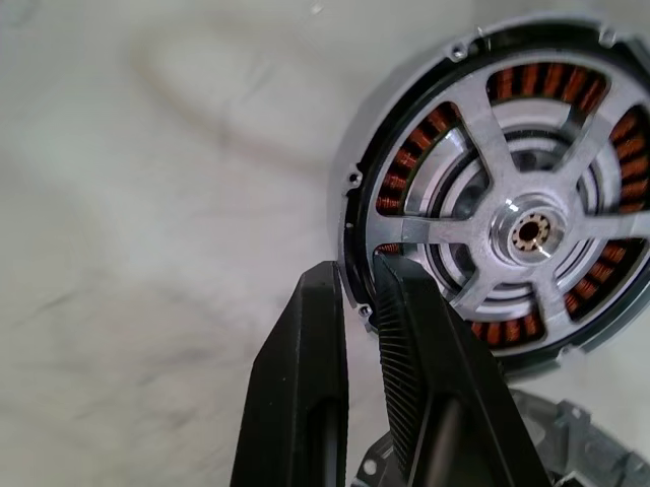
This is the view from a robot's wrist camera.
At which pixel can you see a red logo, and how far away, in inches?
red logo not found

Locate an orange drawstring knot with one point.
no orange drawstring knot in view

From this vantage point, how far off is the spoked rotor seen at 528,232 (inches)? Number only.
4.5

